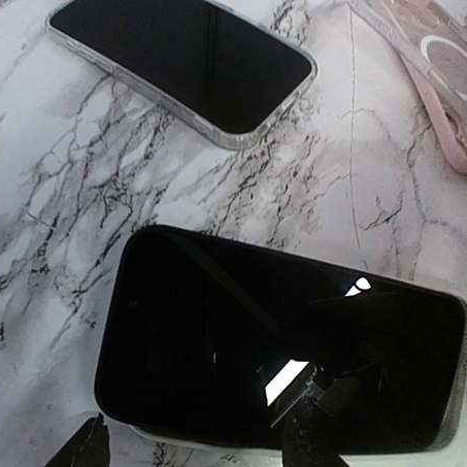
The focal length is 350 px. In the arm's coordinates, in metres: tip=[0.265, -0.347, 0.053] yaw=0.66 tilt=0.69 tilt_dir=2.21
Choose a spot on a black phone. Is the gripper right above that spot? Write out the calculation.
Black phone: pixel (221, 325)
Where the gripper would land: (195, 422)
Gap right in the image: about 0.009 m
Gap up in the image: about 0.035 m
Image right, in the arm's axes = (cos(yaw), sin(yaw)) = (cos(0.66), sin(0.66)) = (0.790, 0.613)
Image up, in the arm's axes = (-sin(yaw), cos(yaw)) = (-0.613, 0.790)
Move = gap right * image right + gap up * image up = 0.009 * (0.790, 0.613) + 0.035 * (-0.613, 0.790) = (-0.014, 0.033) m
Target = tip + move = (0.265, -0.347) + (-0.014, 0.033) = (0.251, -0.314) m
Distance to move = sqrt((-0.014)^2 + 0.033^2) = 0.036 m
Lined up (within 0.02 m)? 0.036 >= 0.02, so no
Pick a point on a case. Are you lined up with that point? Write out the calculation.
Case: pixel (232, 141)
Where the gripper would land: (195, 422)
Gap right in the image: about 0.019 m
Gap up in the image: about 0.112 m
Image right, in the arm's axes = (cos(yaw), sin(yaw)) = (cos(0.66), sin(0.66)) = (0.790, 0.613)
Image up, in the arm's axes = (-sin(yaw), cos(yaw)) = (-0.613, 0.790)
Move = gap right * image right + gap up * image up = 0.019 * (0.790, 0.613) + 0.112 * (-0.613, 0.790) = (-0.054, 0.100) m
Target = tip + move = (0.265, -0.347) + (-0.054, 0.100) = (0.211, -0.247) m
Distance to move = sqrt((-0.054)^2 + 0.100^2) = 0.114 m
Lined up (within 0.02 m)? 0.114 >= 0.02, so no
